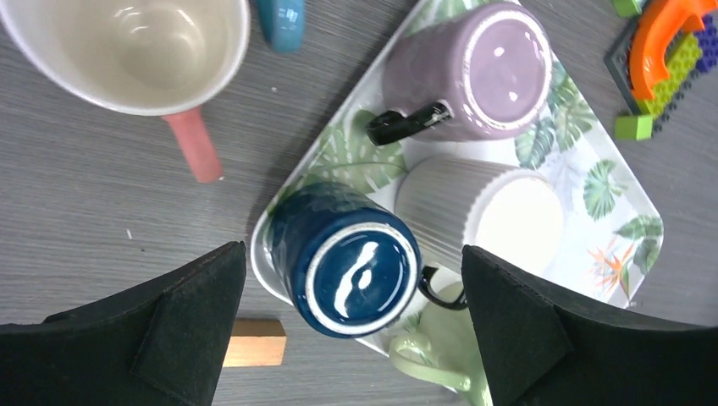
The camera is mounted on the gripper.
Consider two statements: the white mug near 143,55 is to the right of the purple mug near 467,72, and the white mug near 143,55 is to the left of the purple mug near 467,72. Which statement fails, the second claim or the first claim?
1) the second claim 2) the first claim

2)

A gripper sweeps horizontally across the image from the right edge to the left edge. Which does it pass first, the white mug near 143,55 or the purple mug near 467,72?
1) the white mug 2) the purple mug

2)

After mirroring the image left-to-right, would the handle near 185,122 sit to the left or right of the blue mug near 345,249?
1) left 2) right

2)

